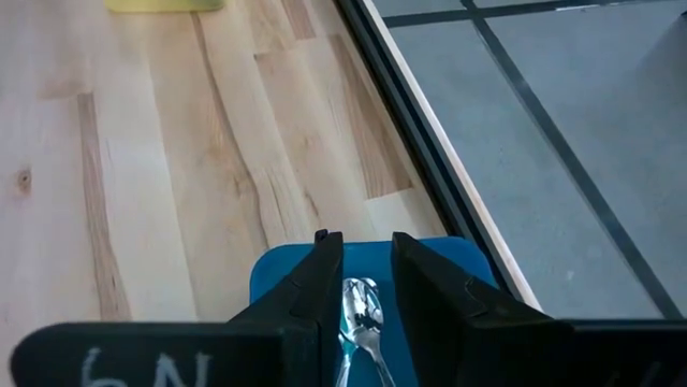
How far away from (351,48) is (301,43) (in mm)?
48

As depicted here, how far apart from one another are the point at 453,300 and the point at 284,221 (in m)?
0.20

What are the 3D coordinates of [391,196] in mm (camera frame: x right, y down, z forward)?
(39, 4, 272)

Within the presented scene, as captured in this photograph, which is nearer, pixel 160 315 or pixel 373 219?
pixel 160 315

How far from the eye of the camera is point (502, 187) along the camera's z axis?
4.215 ft

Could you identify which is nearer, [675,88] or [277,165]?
[277,165]

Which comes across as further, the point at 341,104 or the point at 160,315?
the point at 341,104

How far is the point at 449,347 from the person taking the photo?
0.223 feet

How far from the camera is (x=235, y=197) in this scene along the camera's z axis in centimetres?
25.5

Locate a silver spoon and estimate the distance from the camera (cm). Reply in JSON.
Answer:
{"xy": [361, 303], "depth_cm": 21.5}

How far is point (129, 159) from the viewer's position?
10.07 inches

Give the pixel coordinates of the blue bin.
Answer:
(281,268)

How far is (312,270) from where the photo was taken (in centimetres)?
7.9

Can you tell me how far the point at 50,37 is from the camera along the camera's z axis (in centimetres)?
29.3

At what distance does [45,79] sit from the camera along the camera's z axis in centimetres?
27.5

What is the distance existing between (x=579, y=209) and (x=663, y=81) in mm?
972

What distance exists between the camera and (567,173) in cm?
135.8

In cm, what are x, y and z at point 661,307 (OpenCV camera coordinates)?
(108.4, 39.7, 117.1)

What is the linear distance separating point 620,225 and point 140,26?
159.2cm
